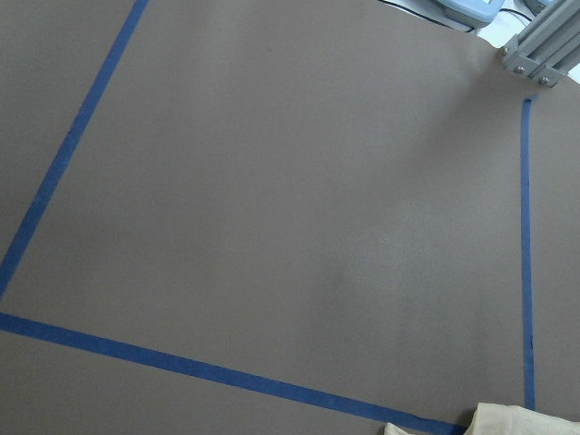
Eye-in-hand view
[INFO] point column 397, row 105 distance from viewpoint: 41 cm
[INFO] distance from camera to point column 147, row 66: 36 cm
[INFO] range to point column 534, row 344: 36 cm
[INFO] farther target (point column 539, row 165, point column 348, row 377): point column 539, row 165
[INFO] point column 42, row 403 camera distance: 26 cm
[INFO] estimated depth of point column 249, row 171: 35 cm
